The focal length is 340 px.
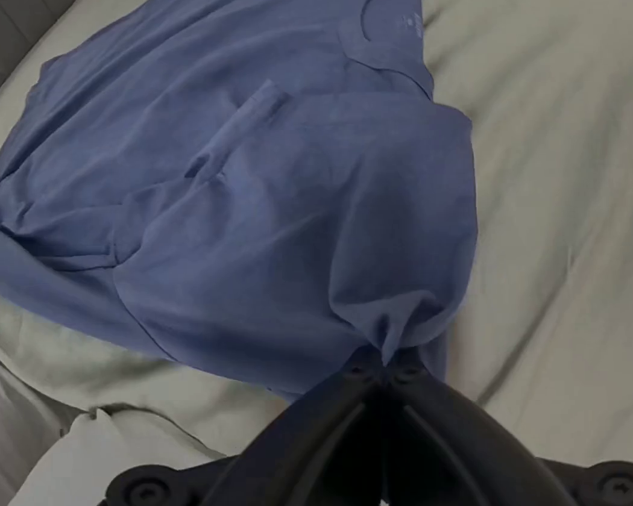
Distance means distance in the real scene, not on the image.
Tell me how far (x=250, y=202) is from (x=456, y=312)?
116 millimetres

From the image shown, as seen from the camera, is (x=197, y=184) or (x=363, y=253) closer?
(x=363, y=253)

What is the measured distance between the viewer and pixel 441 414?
0.070 meters

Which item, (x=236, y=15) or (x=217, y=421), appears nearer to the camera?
(x=217, y=421)

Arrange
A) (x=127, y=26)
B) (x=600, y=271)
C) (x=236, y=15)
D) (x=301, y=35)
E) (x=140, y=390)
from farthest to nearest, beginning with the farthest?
1. (x=127, y=26)
2. (x=236, y=15)
3. (x=301, y=35)
4. (x=140, y=390)
5. (x=600, y=271)

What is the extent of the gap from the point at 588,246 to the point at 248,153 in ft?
0.612

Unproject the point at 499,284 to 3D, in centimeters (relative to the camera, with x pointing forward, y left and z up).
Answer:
(13.3, -7.7, -1.5)

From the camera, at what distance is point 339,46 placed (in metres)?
0.212

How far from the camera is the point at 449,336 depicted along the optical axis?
5.23 inches

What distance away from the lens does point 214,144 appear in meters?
0.204

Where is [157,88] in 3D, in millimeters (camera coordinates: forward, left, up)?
(260, 145, 136)

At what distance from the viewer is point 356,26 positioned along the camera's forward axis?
0.706ft

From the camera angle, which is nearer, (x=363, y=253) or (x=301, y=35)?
(x=363, y=253)

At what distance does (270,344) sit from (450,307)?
0.260 ft

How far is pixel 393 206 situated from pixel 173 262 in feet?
0.403

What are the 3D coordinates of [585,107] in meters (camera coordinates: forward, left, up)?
(0.145, -0.157, 0.083)

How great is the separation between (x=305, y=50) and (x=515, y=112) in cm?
15.3

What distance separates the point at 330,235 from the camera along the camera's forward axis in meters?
0.157

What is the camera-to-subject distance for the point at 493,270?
0.135 metres

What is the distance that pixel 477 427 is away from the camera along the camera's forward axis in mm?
63

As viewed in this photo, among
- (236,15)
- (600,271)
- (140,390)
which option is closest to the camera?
(600,271)

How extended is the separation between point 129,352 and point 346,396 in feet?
0.544

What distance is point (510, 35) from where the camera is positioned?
18.0 cm
